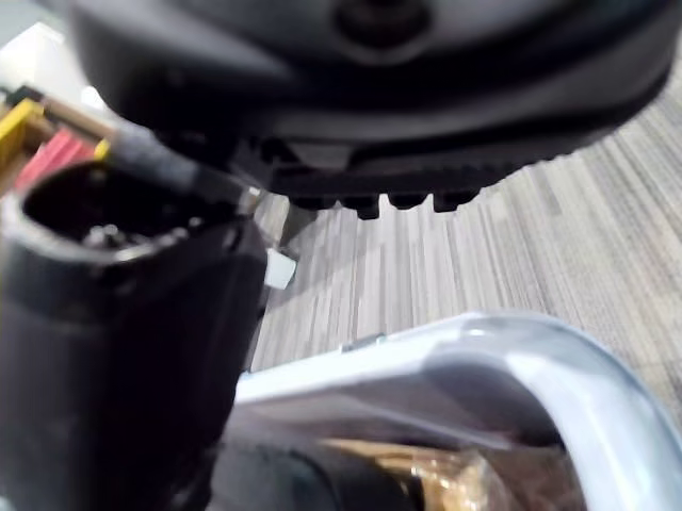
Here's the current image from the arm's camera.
Q1. What's the range from the camera to the spot at pixel (351, 325)? In cm, please. Reply in plain English.
A1. Somewhere near 103.7 centimeters.

Q2. What's the range from the camera to the spot at pixel (469, 184)? In cm, please. Reply in plain English.
A2. Somewhere near 7.1 centimeters.

Q3. What's the range from the camera to the spot at pixel (447, 332)? In cm, please. Reply in plain English.
A3. Somewhere near 12.7 centimeters.

Q4. What's the range from the camera to the spot at pixel (88, 407)? In cm, please. Reply in plain English.
A4. Somewhere near 4.8 centimeters.

